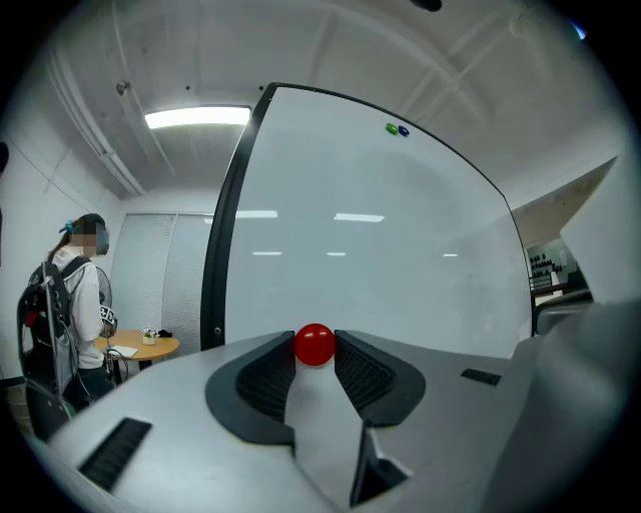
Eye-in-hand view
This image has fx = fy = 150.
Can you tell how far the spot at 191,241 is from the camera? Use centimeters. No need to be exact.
About 173 cm
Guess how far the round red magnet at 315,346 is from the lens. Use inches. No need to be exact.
About 4 in
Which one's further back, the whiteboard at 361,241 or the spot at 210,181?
The spot at 210,181
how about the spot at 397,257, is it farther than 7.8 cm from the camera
Yes
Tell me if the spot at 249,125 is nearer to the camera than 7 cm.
No
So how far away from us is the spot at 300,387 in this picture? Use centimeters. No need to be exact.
About 10 cm
